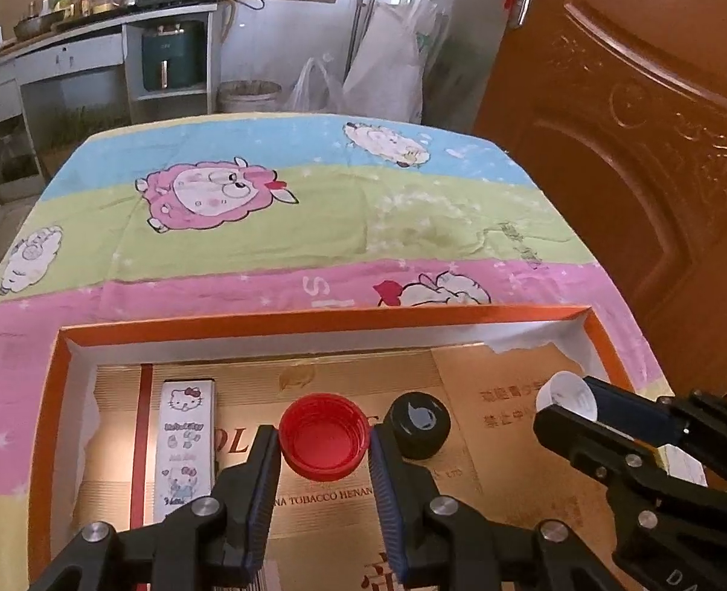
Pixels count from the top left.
Depth of the spot at (513, 301) from the viewer? roughly 9.8 in
Depth of the spot at (233, 283) from the viewer? roughly 8.2 in
Depth of the spot at (133, 484) from the viewer? roughly 4.6 in
Depth of the spot at (180, 89) from the viewer? roughly 46.5 in
Depth of the spot at (223, 433) from the viewer? roughly 5.7 in
Depth of the spot at (153, 56) from the viewer? roughly 41.8 in
What's the depth to the spot at (212, 101)? roughly 48.6 in
Estimate, in the real 3D scene, the distance from the spot at (212, 101) to the spot at (233, 283). roughly 54.3 in
